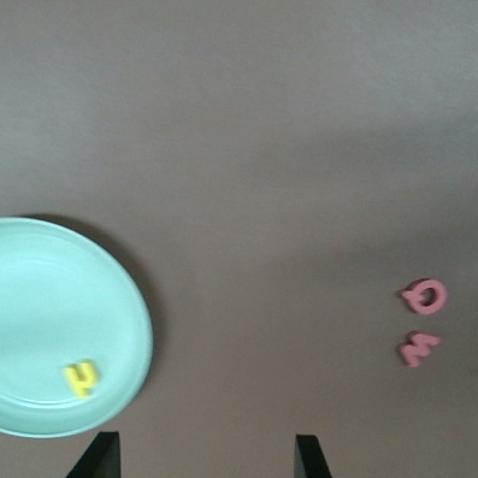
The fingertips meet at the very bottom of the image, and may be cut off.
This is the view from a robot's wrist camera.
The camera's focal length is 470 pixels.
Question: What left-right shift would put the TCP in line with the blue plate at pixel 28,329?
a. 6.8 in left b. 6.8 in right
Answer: a

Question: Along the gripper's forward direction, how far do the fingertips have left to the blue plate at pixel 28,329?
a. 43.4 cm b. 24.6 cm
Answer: b

